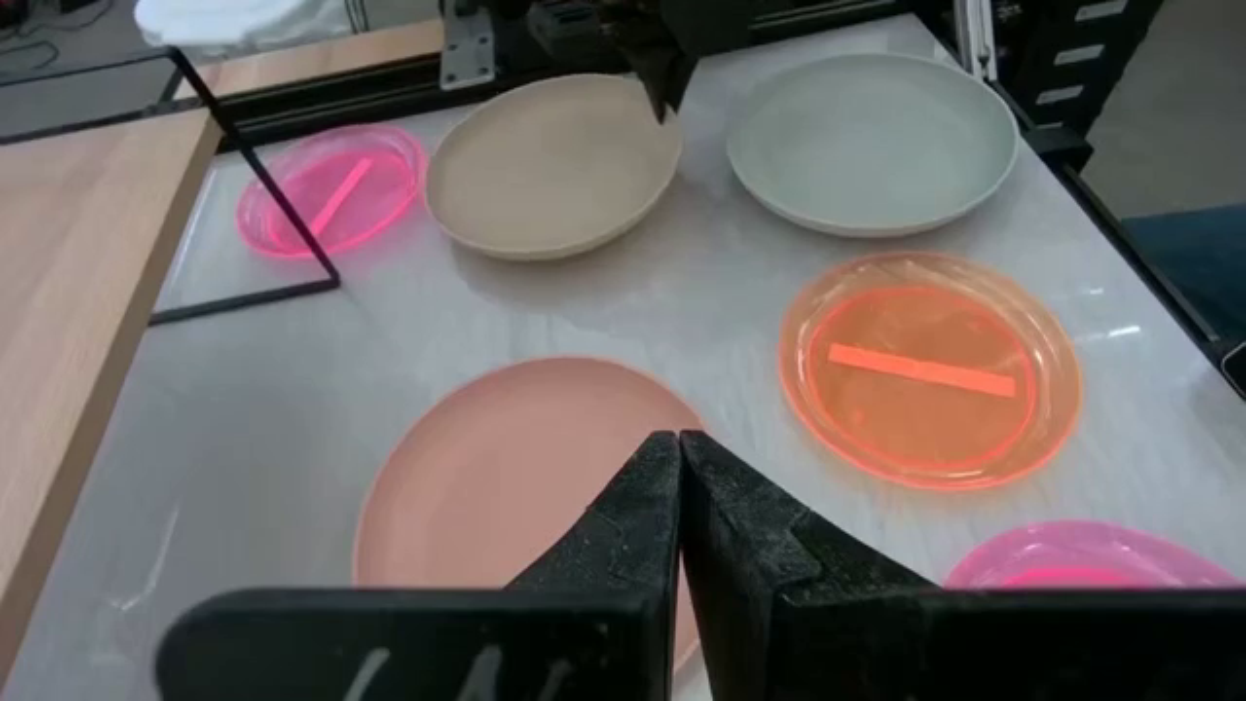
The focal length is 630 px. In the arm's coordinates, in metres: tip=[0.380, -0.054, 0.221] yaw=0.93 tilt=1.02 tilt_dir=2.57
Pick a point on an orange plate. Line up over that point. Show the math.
Orange plate: at (931, 378)
Going straight down, the gripper lands: below the image
Gap right in the image ≈ 0.139 m
Gap up in the image ≈ 0.161 m
Image right, in the arm's axes = (cos(yaw), sin(yaw)) = (cos(0.93), sin(0.93)) = (0.598, 0.802)
Image up, in the arm's axes = (-sin(yaw), cos(yaw)) = (-0.802, 0.598)
Move = gap right · image right + gap up · image up = 0.139 · (0.598, 0.802) + 0.161 · (-0.802, 0.598) = (-0.046, 0.208) m
Goal = tip + move = (0.380, -0.054) + (-0.046, 0.208) = (0.334, 0.154) m
Distance to move = √((-0.046)² + 0.208²) = 0.213 m
Lined up before moving (within 0.02 m)? 0.213 ≥ 0.02, so no
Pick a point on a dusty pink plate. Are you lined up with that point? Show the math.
Dusty pink plate: at (513, 454)
Going straight down, the gripper lands: below the image
Gap right in the image ≈ -0.106 m
Gap up in the image ≈ 0.134 m
Image right, in the arm's axes = (cos(yaw), sin(yaw)) = (cos(0.93), sin(0.93)) = (0.598, 0.802)
Image up, in the arm's axes = (-sin(yaw), cos(yaw)) = (-0.802, 0.598)
Move = gap right · image right + gap up · image up = -0.106 · (0.598, 0.802) + 0.134 · (-0.802, 0.598) = (-0.171, -0.005) m
Goal = tip + move = (0.380, -0.054) + (-0.171, -0.005) = (0.209, -0.059) m
Distance to move = √((-0.171)² + (-0.005)²) = 0.171 m
Lined up (within 0.02 m)? 0.171 ≥ 0.02, so no
